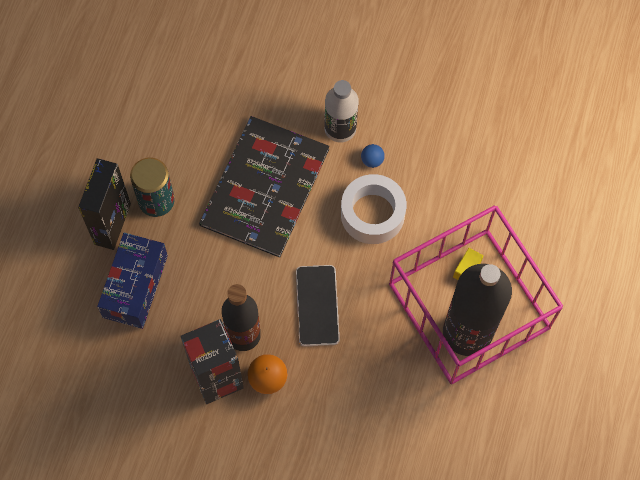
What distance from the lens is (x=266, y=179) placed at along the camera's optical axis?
7.904 feet

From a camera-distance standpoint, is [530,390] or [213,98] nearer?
[530,390]

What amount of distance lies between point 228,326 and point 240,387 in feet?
0.44

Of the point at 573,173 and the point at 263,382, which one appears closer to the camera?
the point at 263,382

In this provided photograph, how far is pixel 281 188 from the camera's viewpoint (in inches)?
94.61

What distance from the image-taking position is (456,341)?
2.26 m

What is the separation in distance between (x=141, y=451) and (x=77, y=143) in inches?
23.13

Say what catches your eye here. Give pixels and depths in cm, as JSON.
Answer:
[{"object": "can", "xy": [152, 187], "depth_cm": 228.6}, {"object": "bottle", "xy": [241, 319], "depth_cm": 216.5}]

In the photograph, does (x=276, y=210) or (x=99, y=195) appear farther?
(x=276, y=210)

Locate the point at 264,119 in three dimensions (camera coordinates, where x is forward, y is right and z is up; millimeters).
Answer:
(2467, -103, 223)

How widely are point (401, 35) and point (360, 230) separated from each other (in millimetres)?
426

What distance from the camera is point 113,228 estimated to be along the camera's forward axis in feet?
7.64

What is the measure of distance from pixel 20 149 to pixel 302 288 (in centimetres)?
58.4

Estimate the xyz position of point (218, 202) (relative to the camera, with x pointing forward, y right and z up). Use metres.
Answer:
(2.393, -0.182, 0.067)

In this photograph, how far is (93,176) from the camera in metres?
2.23

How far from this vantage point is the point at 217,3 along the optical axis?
8.374 ft

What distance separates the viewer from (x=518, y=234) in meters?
2.39

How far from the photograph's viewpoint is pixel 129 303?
2.27m
